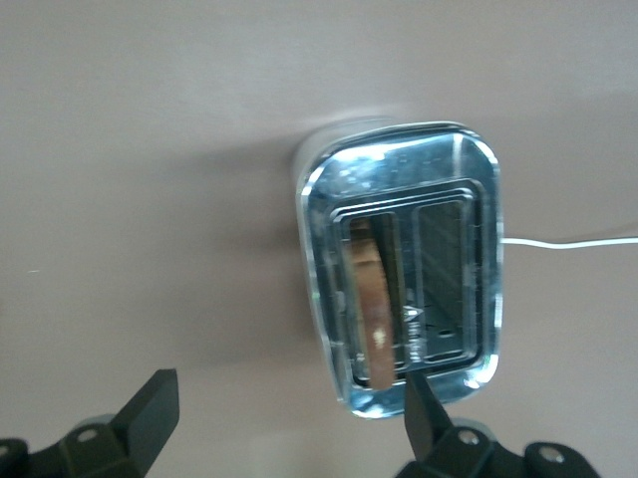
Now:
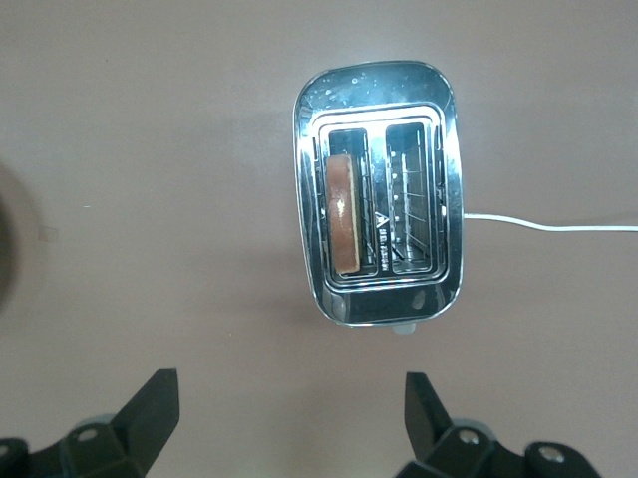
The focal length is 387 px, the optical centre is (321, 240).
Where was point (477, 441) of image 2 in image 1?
on the gripper
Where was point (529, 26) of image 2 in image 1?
[550, 23]
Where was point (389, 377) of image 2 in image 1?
hidden
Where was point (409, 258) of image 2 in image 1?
[437, 334]
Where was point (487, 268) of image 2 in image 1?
hidden
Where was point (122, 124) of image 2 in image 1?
[65, 170]
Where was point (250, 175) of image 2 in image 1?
[233, 218]
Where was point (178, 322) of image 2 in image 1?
hidden
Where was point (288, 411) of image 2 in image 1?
[297, 446]
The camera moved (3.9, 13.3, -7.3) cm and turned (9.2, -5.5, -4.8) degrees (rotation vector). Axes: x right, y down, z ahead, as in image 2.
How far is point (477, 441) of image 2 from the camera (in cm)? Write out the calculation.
Match in image 1: it moves with the camera, so can't triangulate
Depth by eye ≈ 10.1 cm
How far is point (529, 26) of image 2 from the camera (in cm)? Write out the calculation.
Match in image 1: (550, 23)
Lens distortion: small
Without the rotation = (550, 23) rotated by (-9.2, 5.5, 4.8) degrees = (600, 108)
Disparity in y = 108 − 26 = 82 px
Pixels from centre = 108 − 240 = -132 px
Depth = (focal length × move down − pixels from centre × move ahead) ÷ disparity = (387 × 13.3 − (-132) × (-7.3)) ÷ 82 = (5147.1 − 963.6) ÷ 82 = 4183.5 ÷ 82 = 51.0 cm
